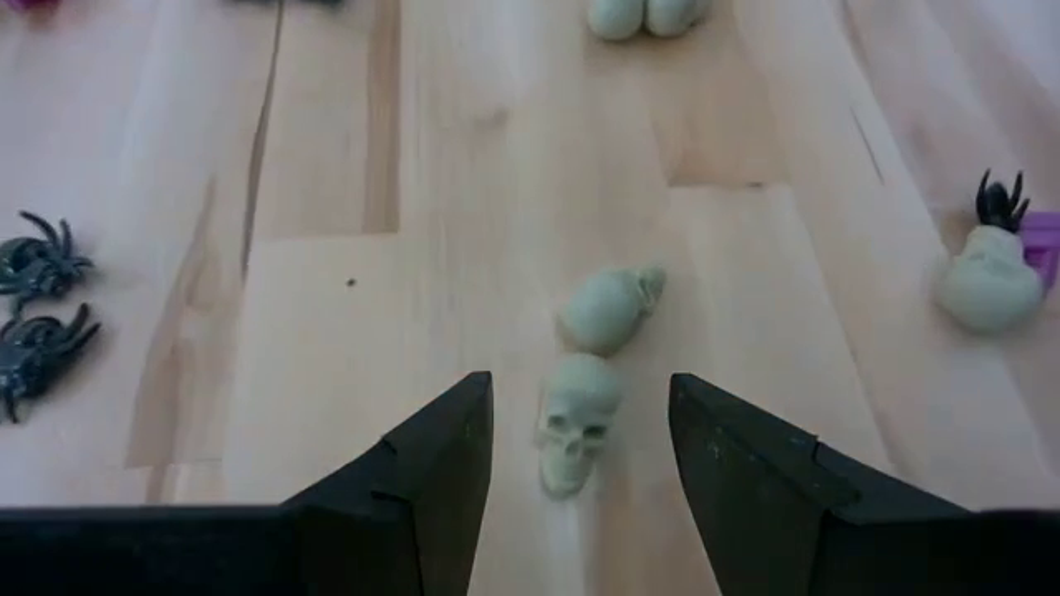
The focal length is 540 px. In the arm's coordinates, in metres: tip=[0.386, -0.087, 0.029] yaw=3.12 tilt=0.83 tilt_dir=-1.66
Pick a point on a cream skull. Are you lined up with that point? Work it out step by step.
Cream skull: at (583, 386)
Spot straight below the gripper: (569, 426)
Error right in the picture ≈ 0.004 m
Error up in the picture ≈ 0.010 m
Picture right, in the arm's axes = (cos(yaw), sin(yaw)) = (cos(3.12), sin(3.12)) = (-1.000, 0.022)
Picture up, in the arm's axes = (-sin(yaw), cos(yaw)) = (-0.022, -1.000)
Move = error right × picture right + error up × picture up = 0.004 × (-1.000, 0.022) + 0.010 × (-0.022, -1.000) = (-0.004, -0.010) m
New position = tip + move = (0.386, -0.087) + (-0.004, -0.010) = (0.382, -0.097) m
Distance to move = √((-0.004)² + (-0.010)²) = 0.011 m
Lined up (within 0.02 m)? 0.011 < 0.02, so yes
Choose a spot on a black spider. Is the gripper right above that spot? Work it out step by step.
Black spider: at (42, 345)
Spot straight below the gripper: (569, 426)
Error right in the picture ≈ -0.136 m
Error up in the picture ≈ 0.020 m
Picture right, in the arm's axes = (cos(yaw), sin(yaw)) = (cos(3.12), sin(3.12)) = (-1.000, 0.022)
Picture up, in the arm's axes = (-sin(yaw), cos(yaw)) = (-0.022, -1.000)
Move = error right × picture right + error up × picture up = -0.136 × (-1.000, 0.022) + 0.020 × (-0.022, -1.000) = (0.136, -0.023) m
New position = tip + move = (0.386, -0.087) + (0.136, -0.023) = (0.522, -0.110) m
Distance to move = √(0.136² + (-0.023)²) = 0.138 m
Lined up (within 0.02 m)? 0.138 ≥ 0.02, so no
